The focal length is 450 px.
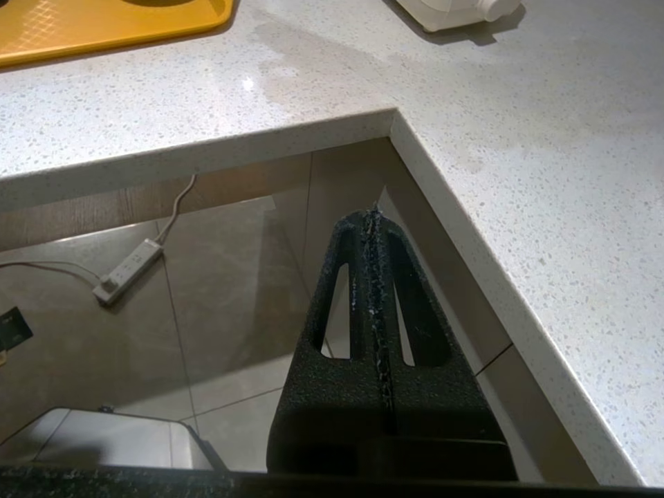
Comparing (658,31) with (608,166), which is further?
(658,31)

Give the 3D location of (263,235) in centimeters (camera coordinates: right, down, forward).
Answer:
(-20.7, -4.0, 134.3)

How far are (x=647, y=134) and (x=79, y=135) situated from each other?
1.672 ft

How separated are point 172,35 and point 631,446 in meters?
0.510

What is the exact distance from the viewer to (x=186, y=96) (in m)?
0.396

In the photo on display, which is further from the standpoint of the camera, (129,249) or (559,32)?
(129,249)

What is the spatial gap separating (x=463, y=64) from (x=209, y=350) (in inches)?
36.44

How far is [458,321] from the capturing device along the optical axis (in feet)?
1.449

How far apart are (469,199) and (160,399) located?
95.0cm

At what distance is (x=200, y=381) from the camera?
1.086 meters

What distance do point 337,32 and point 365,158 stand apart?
0.469 feet

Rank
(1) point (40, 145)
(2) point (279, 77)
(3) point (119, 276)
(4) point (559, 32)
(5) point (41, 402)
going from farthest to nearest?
(3) point (119, 276), (5) point (41, 402), (4) point (559, 32), (2) point (279, 77), (1) point (40, 145)

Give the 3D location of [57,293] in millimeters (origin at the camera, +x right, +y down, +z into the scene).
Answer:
(-729, 119, 1154)

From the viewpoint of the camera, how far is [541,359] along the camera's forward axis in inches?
12.56

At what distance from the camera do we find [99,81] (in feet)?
1.313

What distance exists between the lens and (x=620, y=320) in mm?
319

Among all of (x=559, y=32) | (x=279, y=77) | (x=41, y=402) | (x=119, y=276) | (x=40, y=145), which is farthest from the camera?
(x=119, y=276)

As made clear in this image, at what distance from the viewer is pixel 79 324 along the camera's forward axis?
3.671 feet

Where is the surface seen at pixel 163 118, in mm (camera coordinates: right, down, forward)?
(-144, -111, 376)

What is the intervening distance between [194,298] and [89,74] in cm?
86.3

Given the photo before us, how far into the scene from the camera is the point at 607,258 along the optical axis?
0.346 metres

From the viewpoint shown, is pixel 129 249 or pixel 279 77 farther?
pixel 129 249

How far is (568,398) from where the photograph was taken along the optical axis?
303mm
